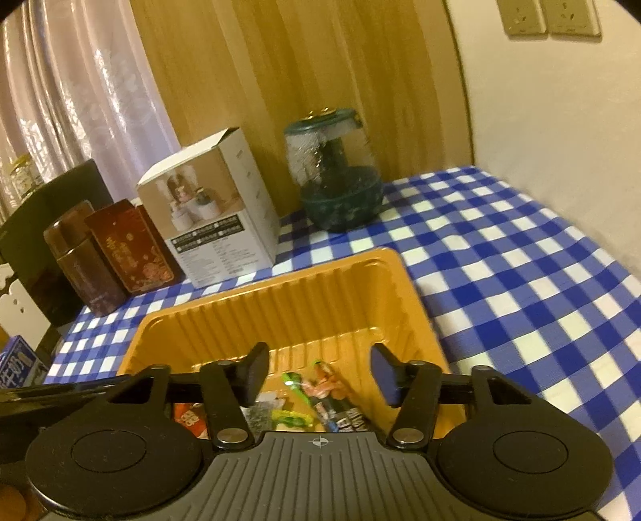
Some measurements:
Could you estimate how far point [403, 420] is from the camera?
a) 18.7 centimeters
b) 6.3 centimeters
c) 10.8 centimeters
b
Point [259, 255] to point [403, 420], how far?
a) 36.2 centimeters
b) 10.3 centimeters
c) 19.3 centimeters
a
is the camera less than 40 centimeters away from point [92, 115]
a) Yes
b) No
b
